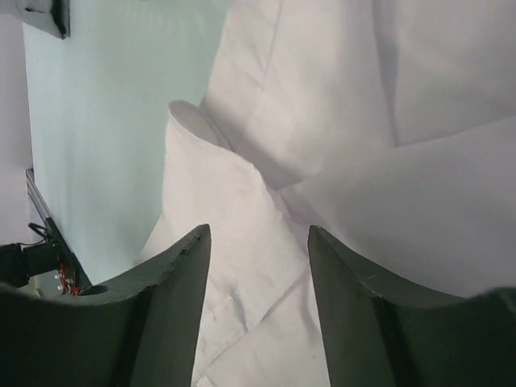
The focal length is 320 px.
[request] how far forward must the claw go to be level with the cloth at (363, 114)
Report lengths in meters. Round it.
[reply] 0.06
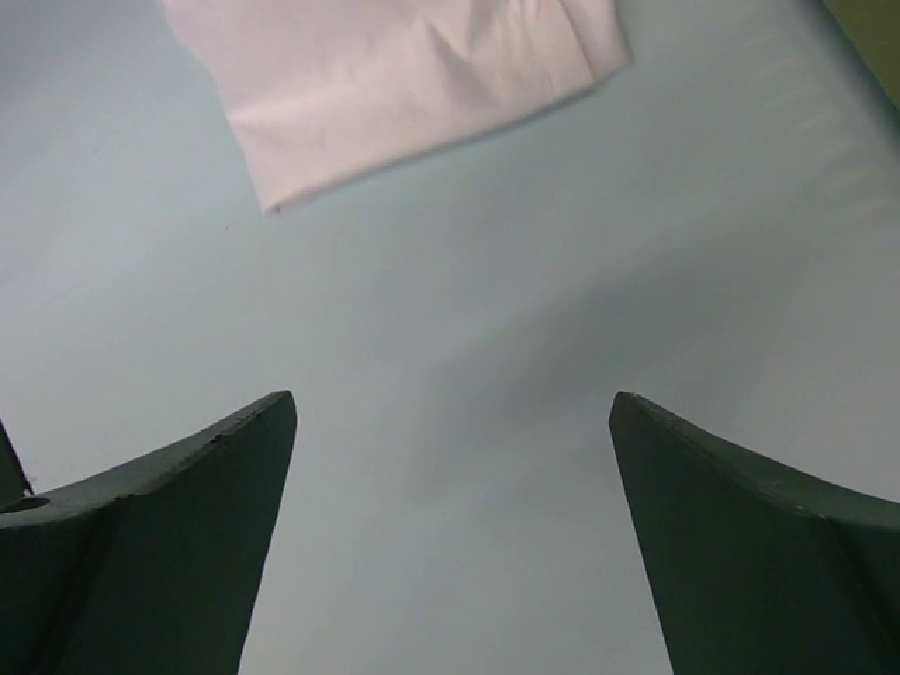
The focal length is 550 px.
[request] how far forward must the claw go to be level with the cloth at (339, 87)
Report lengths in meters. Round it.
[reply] 0.22
